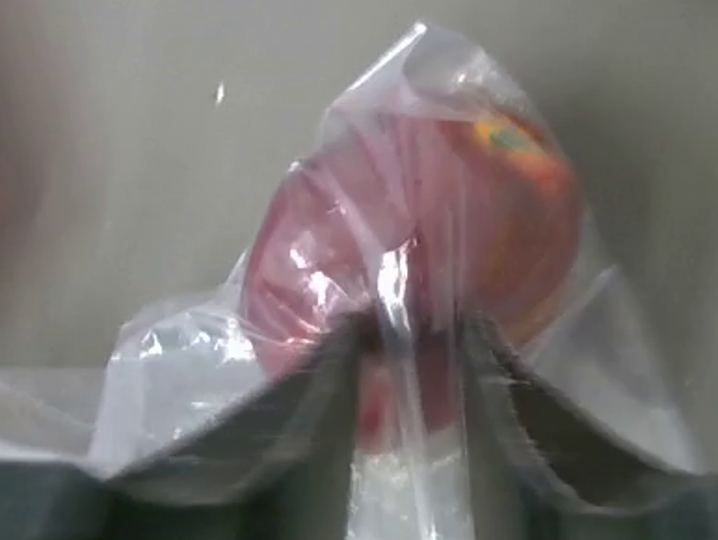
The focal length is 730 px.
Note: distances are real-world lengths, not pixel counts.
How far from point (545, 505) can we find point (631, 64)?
16.8cm

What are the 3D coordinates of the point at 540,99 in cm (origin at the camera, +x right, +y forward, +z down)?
(5.3, 20.8, -5.0)

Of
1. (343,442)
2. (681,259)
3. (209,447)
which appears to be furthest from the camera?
(681,259)

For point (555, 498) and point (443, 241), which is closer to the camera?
point (555, 498)

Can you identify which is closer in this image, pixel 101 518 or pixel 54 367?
pixel 101 518

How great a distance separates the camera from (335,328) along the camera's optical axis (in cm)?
13.4

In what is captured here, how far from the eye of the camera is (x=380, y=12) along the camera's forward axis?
0.772ft

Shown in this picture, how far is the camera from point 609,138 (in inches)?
7.80

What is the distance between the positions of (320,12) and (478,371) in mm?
174

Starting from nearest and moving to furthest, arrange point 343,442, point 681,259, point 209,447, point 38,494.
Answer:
point 38,494
point 209,447
point 343,442
point 681,259

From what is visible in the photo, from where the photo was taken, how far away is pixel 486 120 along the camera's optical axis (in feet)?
0.517

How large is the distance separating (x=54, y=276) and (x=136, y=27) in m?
0.105

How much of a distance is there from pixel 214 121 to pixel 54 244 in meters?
0.090

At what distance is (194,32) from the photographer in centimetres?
27.4

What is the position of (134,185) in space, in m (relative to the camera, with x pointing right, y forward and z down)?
(-0.085, 0.286, -0.033)

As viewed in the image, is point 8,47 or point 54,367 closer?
point 54,367

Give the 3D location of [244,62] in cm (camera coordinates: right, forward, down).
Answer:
(-4.1, 26.2, -7.4)

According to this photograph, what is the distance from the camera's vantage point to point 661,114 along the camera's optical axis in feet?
0.627

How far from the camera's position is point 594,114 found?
0.200 m

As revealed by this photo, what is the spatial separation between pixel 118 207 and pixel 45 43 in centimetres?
8.5

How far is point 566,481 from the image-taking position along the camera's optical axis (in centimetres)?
7.0

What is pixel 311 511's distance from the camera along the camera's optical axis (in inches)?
3.06

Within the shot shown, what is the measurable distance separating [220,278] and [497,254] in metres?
0.138
